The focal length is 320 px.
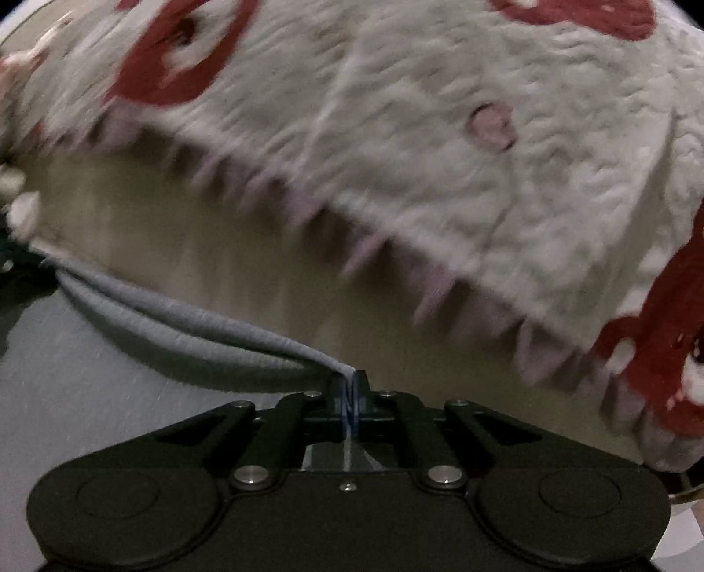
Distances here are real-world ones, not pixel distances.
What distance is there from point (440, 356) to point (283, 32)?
38.1 cm

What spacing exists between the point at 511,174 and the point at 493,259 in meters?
0.075

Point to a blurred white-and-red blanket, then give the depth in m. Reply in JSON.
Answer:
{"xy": [440, 154], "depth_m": 0.247}

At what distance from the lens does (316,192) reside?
0.294 metres

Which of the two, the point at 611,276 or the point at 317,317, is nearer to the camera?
the point at 611,276

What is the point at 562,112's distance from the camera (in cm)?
19.9

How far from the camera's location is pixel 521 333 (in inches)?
10.37

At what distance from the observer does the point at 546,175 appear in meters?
0.220

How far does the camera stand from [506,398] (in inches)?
11.61

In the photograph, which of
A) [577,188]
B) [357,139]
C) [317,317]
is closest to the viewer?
[577,188]

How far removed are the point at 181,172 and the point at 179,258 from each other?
0.114 metres

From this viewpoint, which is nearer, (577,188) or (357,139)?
(577,188)

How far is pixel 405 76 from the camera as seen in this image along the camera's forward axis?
23.6 cm

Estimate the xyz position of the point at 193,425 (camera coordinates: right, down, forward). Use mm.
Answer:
(-42, 32, 78)

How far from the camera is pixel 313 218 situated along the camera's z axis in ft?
0.994

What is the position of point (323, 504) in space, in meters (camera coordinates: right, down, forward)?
(-0.004, 0.035, 0.050)

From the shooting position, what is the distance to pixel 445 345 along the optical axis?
0.976 ft

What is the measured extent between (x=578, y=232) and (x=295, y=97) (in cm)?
29.1
